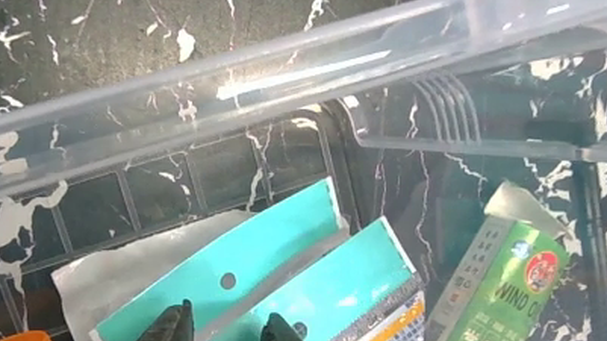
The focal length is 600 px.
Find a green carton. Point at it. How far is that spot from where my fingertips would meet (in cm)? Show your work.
Where the fingertips would meet: pixel (223, 325), depth ~ 14.9 cm
Green carton: pixel (500, 290), depth ~ 19.8 cm
Ahead = object depth - fingertip depth = 19.8 - 14.9 = 4.9 cm
Right of the fingertips ~ 9.2 cm
Down from the fingertips ~ -0.5 cm
Total distance = sqrt(ahead**2 + right**2 + down**2) = sqrt(4.9**2 + 9.2**2 + (-0.5)**2) = 10.4 cm
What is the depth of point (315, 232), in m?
0.168
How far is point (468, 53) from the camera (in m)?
0.073
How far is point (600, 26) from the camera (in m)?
0.082
